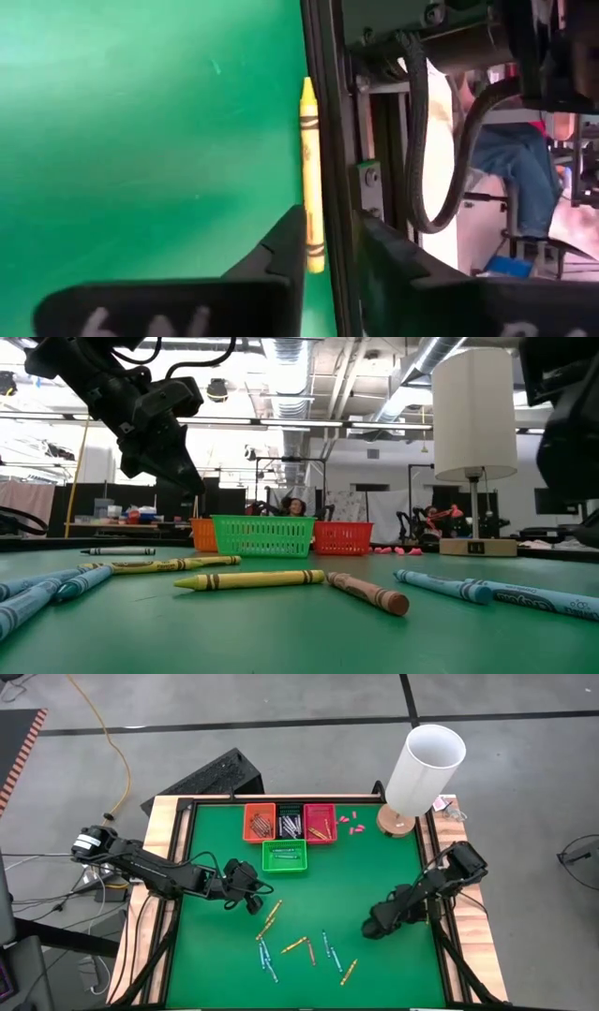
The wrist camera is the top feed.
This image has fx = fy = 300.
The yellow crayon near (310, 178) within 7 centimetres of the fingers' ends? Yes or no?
yes
